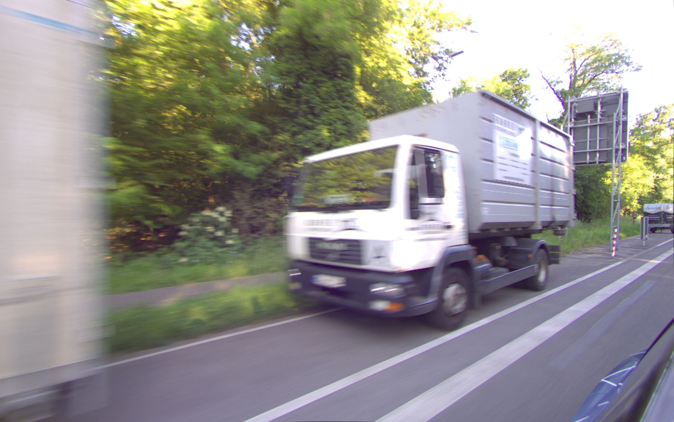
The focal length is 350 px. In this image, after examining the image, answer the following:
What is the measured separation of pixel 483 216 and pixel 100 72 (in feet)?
15.7

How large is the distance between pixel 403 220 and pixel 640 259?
1120cm

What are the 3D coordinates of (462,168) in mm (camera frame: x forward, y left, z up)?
(5349, -1991, 567)

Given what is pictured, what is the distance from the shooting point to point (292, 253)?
5.30 m

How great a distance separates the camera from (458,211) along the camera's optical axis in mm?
4604

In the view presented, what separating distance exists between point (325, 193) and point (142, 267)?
19.0 feet

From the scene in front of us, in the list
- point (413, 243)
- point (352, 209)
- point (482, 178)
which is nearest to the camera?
point (413, 243)

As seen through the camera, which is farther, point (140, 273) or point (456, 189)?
point (140, 273)

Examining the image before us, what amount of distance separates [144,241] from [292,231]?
19.8 meters

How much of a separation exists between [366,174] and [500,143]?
2.15 m

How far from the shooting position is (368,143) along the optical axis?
4.55 meters

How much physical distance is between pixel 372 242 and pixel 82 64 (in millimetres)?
3028

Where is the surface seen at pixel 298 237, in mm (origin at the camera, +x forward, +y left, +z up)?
(5137, 497, -439)

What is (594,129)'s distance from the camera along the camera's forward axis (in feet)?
49.2

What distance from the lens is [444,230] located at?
14.3 feet

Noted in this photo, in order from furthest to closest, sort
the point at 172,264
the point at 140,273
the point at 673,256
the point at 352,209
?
the point at 673,256 > the point at 172,264 > the point at 140,273 > the point at 352,209

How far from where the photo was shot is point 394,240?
3857 mm

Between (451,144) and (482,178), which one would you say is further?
(482,178)

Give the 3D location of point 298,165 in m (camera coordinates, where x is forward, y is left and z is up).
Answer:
(5.65, 0.56, 0.64)

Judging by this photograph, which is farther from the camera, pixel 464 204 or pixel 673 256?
pixel 673 256

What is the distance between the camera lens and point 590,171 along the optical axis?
2866 cm

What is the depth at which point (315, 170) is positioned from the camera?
5.52m

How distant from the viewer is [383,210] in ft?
13.1
